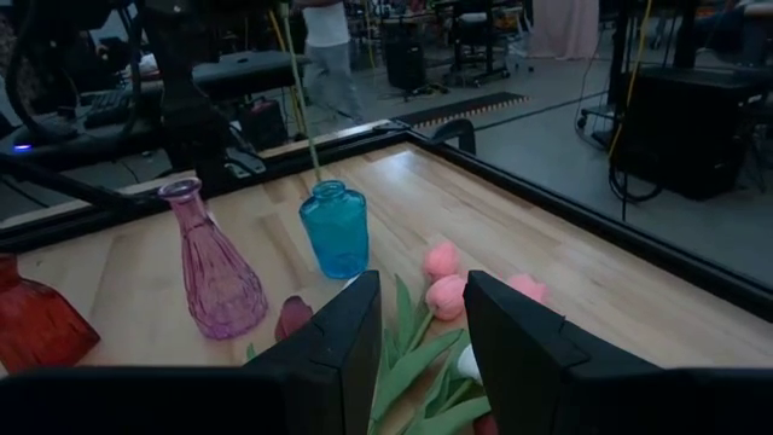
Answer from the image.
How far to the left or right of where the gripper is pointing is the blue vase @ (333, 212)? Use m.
left: 0.066
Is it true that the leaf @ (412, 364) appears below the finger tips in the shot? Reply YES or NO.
YES
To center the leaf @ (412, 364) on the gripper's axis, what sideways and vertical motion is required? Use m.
right: 0.005 and down: 0.145
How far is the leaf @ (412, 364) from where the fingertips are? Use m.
0.199
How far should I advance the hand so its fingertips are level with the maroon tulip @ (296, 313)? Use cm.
18.7
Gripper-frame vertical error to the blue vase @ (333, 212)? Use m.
down: 0.072
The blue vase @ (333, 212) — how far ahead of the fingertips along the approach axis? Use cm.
26.4
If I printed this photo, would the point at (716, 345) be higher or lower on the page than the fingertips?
lower
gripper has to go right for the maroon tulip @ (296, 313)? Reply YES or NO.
NO
